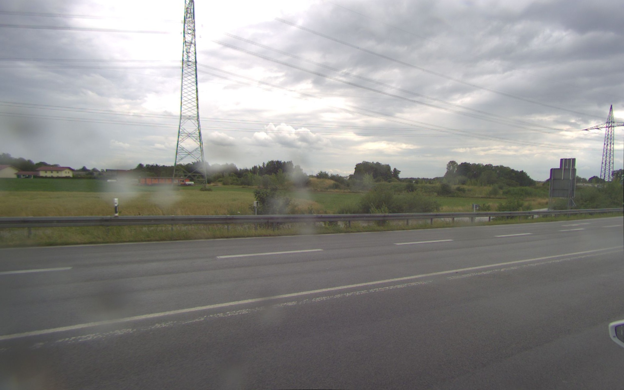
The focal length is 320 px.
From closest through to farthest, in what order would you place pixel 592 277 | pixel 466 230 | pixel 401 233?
pixel 592 277, pixel 401 233, pixel 466 230

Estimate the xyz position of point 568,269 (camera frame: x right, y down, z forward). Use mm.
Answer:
(5546, 1518, 6988)

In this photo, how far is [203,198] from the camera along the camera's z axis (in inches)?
1496

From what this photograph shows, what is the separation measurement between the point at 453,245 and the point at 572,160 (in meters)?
29.7

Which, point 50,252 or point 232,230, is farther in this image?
point 232,230

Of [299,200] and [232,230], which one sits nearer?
[232,230]

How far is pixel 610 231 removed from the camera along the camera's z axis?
15.2m

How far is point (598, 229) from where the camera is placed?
633 inches

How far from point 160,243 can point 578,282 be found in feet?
32.7

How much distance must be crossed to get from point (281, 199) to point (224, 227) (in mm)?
6391

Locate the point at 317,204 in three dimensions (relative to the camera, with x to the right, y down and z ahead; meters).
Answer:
(0.37, 0.88, 39.51)

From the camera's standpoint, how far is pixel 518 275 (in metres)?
6.42

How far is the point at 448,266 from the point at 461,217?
1511 cm

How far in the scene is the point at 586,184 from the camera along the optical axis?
5631cm

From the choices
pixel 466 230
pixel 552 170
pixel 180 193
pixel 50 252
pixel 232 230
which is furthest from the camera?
pixel 180 193

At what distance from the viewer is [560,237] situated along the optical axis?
12.8 m

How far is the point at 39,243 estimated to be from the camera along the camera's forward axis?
9150 millimetres

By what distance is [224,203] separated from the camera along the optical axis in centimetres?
3618

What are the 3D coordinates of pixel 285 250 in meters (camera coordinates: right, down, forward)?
(-0.81, 1.41, 8.85)

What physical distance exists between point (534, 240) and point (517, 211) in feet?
44.5

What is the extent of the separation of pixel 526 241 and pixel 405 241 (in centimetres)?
447

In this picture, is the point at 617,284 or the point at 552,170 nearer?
the point at 617,284

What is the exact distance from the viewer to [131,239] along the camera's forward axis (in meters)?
10.4
